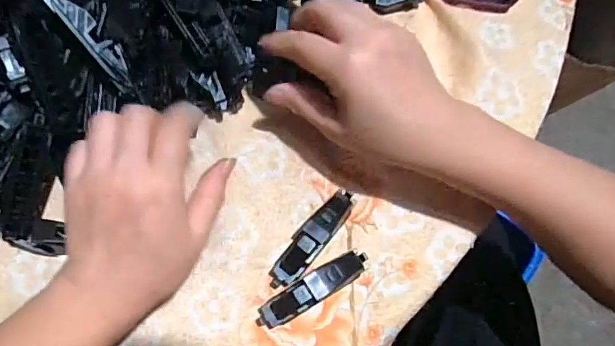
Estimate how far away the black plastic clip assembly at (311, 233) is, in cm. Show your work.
Endpoints: (350, 193), (271, 287)
Actual size ≈ 8.4 cm
Apparent size = √((350 - 271)² + (287 - 193)²) = 123 px
Focal length ≈ 450 px
Distance from the camera = focal length · actual size / apparent size = 450 · 8.4 / 123 = 30.7 cm
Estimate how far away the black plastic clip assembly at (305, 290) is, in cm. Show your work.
Endpoints: (257, 323), (364, 256)
Actual size ≈ 8.4 cm
Apparent size = √((364 - 257)² + (323 - 256)²) = 126 px
Distance from the camera = focal length · actual size / apparent size = 450 · 8.4 / 126 = 30.0 cm
